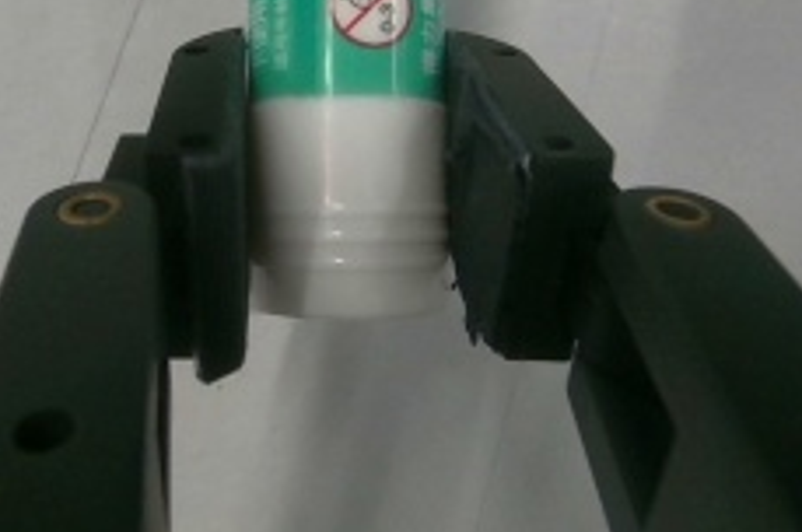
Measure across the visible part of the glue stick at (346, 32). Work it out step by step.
Actual span: about 2.2 cm
Edge pixels: (246, 34), (442, 31)
Span in pixels = sqrt((442 - 246)^2 + (34 - 31)^2) = 196 px
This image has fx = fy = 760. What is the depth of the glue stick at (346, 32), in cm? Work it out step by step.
Depth = focal length * actual span / span in pixels = 760 * 2.2 / 196 = 8.5 cm
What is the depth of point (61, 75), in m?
0.160
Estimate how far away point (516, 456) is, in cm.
13.4
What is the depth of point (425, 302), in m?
0.084
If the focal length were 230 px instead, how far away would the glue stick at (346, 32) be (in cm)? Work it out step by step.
Depth = focal length * actual span / span in pixels = 230 * 2.2 / 196 = 2.6 cm
